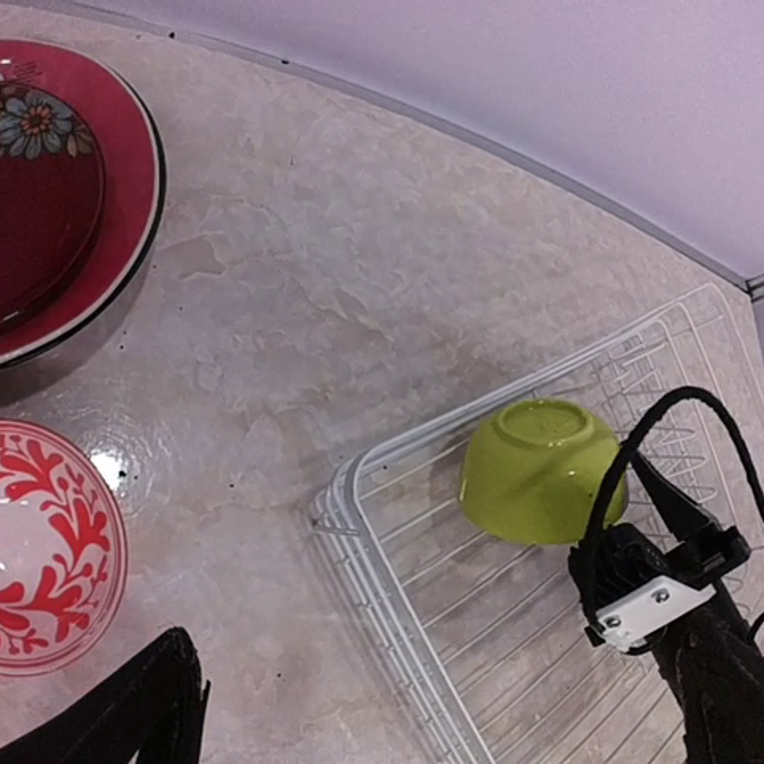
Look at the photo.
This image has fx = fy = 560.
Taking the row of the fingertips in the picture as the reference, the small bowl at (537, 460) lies above it.
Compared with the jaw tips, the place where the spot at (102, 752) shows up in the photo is lower.
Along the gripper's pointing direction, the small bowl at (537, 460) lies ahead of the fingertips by 18.7 cm.
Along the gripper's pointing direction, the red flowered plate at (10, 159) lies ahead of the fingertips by 19.9 cm.
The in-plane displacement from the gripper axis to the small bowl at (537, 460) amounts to 5.7 cm to the right and 8.2 cm down.
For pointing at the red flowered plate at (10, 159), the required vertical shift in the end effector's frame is up.
